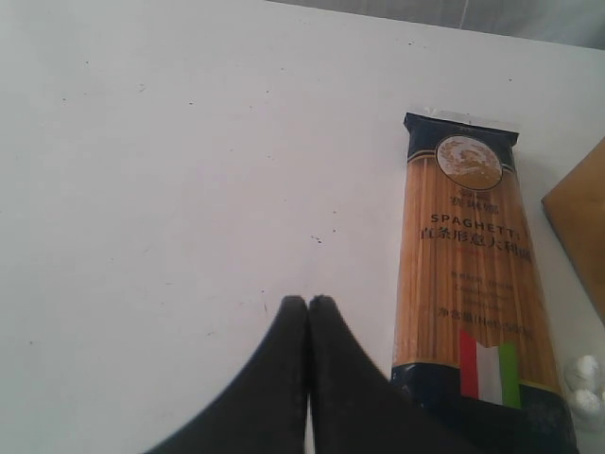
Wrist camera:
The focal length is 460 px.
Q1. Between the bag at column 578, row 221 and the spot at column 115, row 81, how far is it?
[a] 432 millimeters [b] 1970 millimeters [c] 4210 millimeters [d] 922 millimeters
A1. [a]

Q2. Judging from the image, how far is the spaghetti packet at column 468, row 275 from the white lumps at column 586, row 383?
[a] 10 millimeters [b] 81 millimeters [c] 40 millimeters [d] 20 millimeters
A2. [b]

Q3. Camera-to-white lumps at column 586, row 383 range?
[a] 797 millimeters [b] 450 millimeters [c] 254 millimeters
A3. [c]

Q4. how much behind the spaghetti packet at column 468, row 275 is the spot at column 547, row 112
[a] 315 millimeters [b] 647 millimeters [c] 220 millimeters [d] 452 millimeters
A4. [c]

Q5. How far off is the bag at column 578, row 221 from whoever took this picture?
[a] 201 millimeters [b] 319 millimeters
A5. [b]

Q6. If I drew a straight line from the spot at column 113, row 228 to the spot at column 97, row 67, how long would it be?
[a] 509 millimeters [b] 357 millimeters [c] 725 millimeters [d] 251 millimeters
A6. [d]

